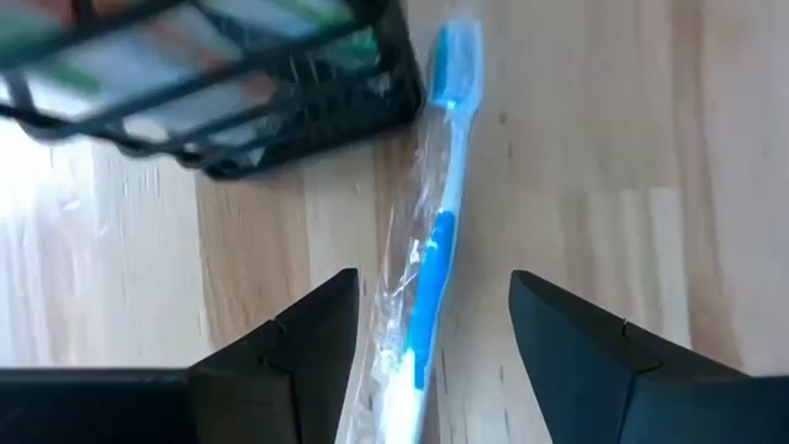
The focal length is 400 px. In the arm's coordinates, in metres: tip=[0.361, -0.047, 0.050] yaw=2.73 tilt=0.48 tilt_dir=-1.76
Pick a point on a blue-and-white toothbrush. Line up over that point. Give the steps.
Blue-and-white toothbrush: at (434, 247)
Spot straight below the gripper: (436, 291)
Gap right in the picture ≈ -0.001 m
Gap up in the picture ≈ 0.015 m
Picture right, in the arm's axes = (cos(yaw), sin(yaw)) = (cos(2.73), sin(2.73)) = (-0.916, 0.400)
Picture up, in the arm's axes = (-sin(yaw), cos(yaw)) = (-0.400, -0.916)
Move = gap right * picture right + gap up * picture up = -0.001 * (-0.916, 0.400) + 0.015 * (-0.400, -0.916) = (-0.005, -0.014) m
Target = tip + move = (0.361, -0.047) + (-0.005, -0.014) = (0.356, -0.061) m
Distance to move = sqrt((-0.005)^2 + (-0.014)^2) = 0.015 m
Lined up before moving (within 0.02 m)? 0.015 < 0.02, so yes
